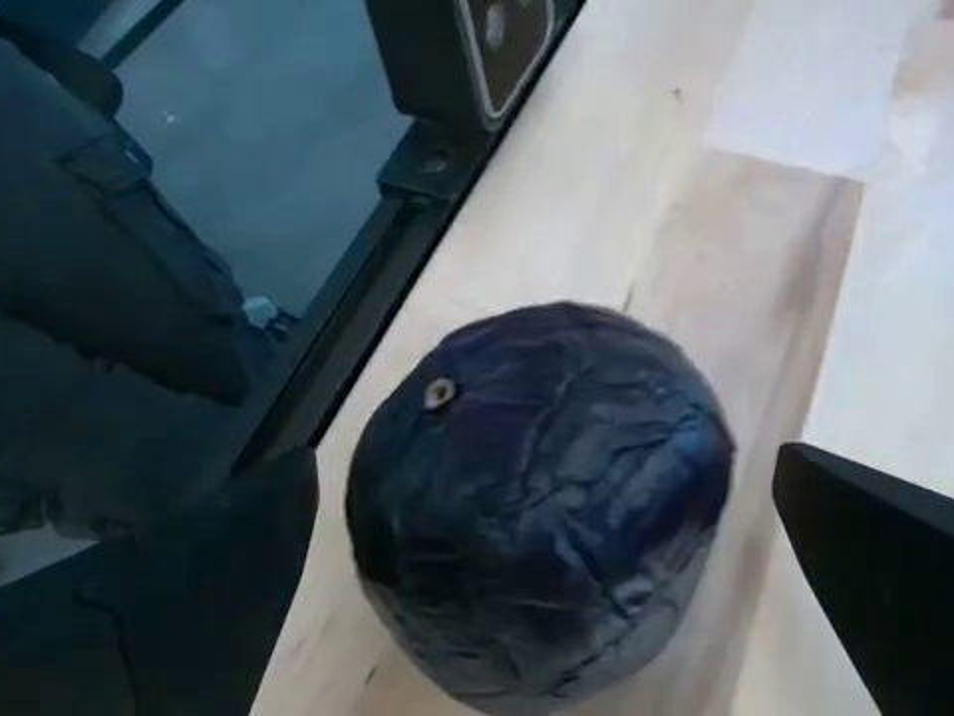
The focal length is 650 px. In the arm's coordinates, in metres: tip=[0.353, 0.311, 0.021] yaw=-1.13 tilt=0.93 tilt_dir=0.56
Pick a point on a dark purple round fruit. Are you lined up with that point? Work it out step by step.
Dark purple round fruit: at (539, 478)
Where the gripper would land if it went straight down: (559, 469)
Error right in the image ~ -0.001 m
Error up in the image ~ -0.012 m
Image right, in the arm's axes = (cos(yaw), sin(yaw)) = (cos(-1.13), sin(-1.13)) = (0.427, -0.904)
Image up, in the arm's axes = (-sin(yaw), cos(yaw)) = (0.904, 0.427)
Move = error right * image right + error up * image up = -0.001 * (0.427, -0.904) + (-0.012) * (0.904, 0.427) = (-0.011, -0.004) m
Target = tip + move = (0.353, 0.311) + (-0.011, -0.004) = (0.342, 0.307) m
Length of the move = sqrt((-0.011)**2 + (-0.004)**2) = 0.012 m
Lined up (within 0.02 m)? 0.012 < 0.02, so yes
